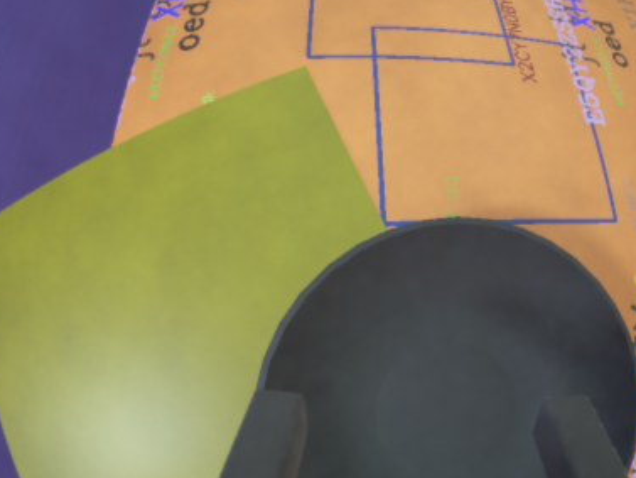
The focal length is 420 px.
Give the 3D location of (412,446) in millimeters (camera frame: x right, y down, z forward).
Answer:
(43, 100, 181)

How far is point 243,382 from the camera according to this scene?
0.199m

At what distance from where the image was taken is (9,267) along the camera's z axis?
0.225 metres

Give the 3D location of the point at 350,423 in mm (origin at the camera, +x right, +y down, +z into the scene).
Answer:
(13, 87, 185)

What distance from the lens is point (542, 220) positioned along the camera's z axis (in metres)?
0.213

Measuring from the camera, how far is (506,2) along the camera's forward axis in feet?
0.861

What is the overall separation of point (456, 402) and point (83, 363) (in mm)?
200

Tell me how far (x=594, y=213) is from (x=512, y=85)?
0.099 meters

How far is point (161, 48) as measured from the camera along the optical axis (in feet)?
0.865

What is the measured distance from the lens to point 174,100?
0.818 feet

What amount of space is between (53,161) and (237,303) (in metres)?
0.563

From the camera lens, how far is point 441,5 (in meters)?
0.262

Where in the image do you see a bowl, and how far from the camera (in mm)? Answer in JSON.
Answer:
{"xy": [444, 406], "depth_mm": 186}

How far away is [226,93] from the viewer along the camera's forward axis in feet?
0.813
